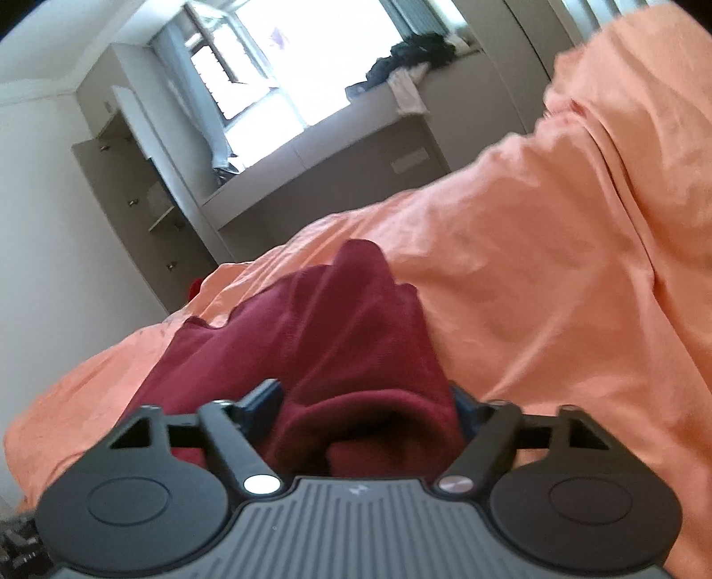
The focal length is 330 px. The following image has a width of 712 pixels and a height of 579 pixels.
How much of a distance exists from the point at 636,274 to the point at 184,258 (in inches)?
98.13

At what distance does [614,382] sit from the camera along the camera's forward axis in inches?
4.45

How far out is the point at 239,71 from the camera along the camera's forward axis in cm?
148.0

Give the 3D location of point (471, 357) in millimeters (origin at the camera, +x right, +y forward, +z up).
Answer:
(59, 166, -25)

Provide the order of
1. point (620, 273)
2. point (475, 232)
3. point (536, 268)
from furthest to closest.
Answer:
point (475, 232) > point (536, 268) > point (620, 273)

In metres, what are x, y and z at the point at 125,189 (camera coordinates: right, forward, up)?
(-1.649, 1.751, 0.849)

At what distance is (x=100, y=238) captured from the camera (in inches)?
59.92

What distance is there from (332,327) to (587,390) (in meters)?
0.122

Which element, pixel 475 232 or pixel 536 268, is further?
pixel 475 232

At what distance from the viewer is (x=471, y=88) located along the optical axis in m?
1.278

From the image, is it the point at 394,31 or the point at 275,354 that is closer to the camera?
the point at 275,354

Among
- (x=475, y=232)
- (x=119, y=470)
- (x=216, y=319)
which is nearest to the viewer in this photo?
(x=119, y=470)

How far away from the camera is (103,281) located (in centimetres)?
149.5

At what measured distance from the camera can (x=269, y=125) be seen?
2.081 m

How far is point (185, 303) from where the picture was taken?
204.1 centimetres

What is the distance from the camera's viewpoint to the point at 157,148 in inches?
58.54

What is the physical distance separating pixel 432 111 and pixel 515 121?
1.420ft

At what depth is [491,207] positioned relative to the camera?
0.245 m

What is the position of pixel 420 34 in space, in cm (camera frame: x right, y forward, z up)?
(30.9, 124.7, 144.2)

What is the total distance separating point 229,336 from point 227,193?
6.037 feet

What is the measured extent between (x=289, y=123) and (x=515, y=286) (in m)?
2.390

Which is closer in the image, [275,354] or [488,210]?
[275,354]

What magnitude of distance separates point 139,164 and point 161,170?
2.485 feet
